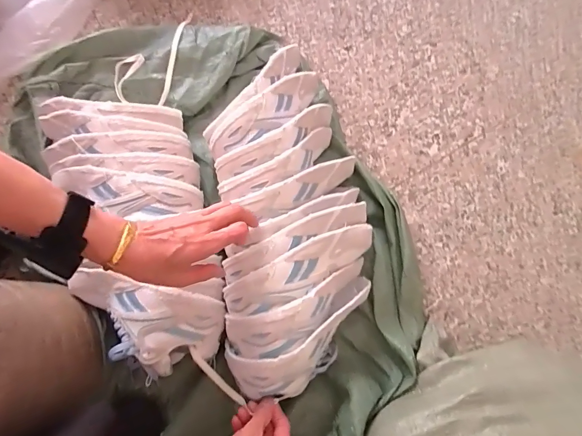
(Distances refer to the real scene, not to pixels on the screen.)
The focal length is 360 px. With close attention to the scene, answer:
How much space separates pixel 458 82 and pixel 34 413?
0.787 meters

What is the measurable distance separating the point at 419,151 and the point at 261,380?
1.510ft

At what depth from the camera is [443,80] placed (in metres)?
0.667

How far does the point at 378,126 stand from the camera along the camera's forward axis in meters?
0.647

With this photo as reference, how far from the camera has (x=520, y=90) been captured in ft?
2.167

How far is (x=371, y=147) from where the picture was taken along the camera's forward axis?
2.096 feet

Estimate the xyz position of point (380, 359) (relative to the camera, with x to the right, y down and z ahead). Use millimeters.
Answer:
(135, 216, 543)

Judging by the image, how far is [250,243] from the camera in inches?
18.25

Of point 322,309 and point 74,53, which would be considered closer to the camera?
point 322,309

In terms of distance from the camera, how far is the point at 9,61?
624 millimetres

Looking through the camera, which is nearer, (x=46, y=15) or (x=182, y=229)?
(x=182, y=229)

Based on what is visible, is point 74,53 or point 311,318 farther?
point 74,53

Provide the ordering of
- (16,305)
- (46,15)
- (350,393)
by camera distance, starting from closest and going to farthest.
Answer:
1. (16,305)
2. (350,393)
3. (46,15)

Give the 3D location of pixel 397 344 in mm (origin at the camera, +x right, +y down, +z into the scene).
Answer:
(152, 181, 512)

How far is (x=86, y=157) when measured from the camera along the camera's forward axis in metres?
0.496

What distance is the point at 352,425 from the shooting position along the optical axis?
452 mm

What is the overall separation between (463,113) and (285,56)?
1.127 ft

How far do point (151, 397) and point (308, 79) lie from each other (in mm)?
552

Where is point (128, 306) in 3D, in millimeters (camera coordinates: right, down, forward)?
(-206, 111, 451)

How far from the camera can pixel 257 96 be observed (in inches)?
19.52

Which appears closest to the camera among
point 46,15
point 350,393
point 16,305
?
point 16,305

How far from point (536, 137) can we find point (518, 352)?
0.393 metres

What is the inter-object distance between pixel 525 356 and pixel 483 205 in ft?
0.828
